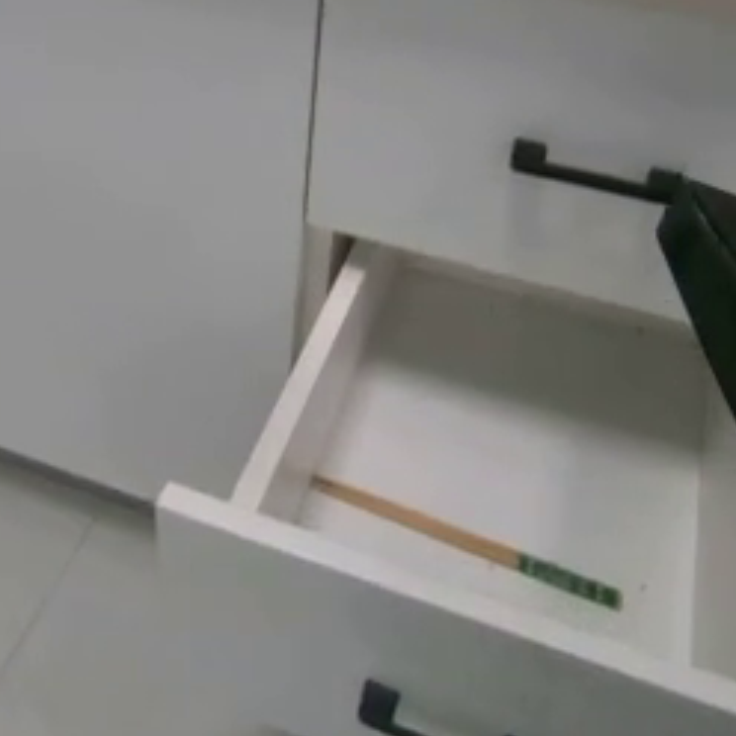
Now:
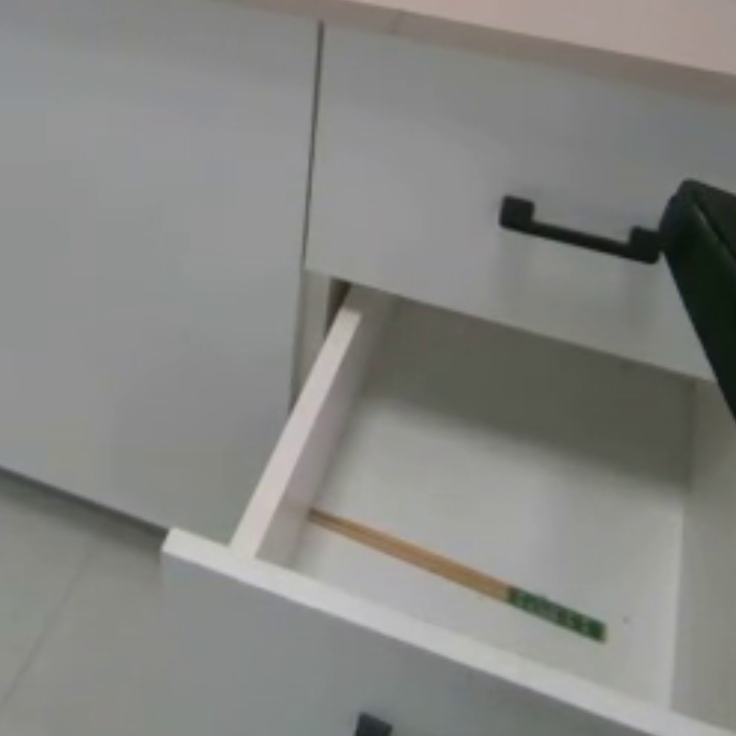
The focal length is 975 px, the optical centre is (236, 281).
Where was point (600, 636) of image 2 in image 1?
[615, 604]
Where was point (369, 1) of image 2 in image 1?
out of view
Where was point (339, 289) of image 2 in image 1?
[343, 244]
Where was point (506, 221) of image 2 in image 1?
[517, 164]
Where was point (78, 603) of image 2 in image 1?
[73, 584]
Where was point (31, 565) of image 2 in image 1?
[24, 545]
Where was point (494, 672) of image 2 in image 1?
[510, 628]
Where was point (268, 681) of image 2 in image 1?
[270, 646]
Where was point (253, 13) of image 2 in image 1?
out of view
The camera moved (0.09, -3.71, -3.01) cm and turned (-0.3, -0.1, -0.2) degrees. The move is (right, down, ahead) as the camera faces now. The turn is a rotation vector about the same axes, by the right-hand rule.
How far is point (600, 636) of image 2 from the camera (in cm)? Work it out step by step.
In image 1: (615, 604)
Lens distortion: small
Without the rotation = (615, 604) rotated by (0.3, 0.1, 0.2) degrees = (615, 600)
Disparity in y = 600 - 636 = -36 px
Pixels from centre = 600 - 281 = 319 px
Depth = (focal length * move down - pixels from centre * move ahead) / disparity = (975 * (-3.71) - 319 * (-3.01)) / (-36) = (-3617.25 - (-960.19)) / (-36) = -2657.06 / (-36) = 73.8 cm
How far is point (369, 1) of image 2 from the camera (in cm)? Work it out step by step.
In image 1: out of view, so can't triangulate
Estimated depth ≈ 58.5 cm
